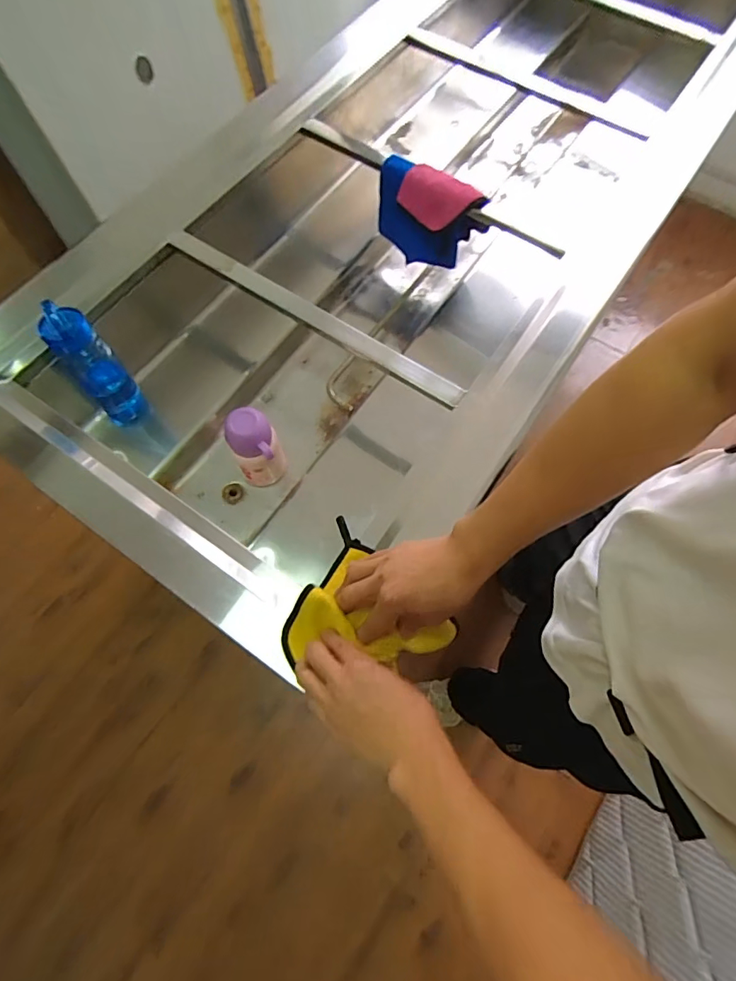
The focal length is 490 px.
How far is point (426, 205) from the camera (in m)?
0.836
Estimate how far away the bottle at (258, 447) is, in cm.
77.9
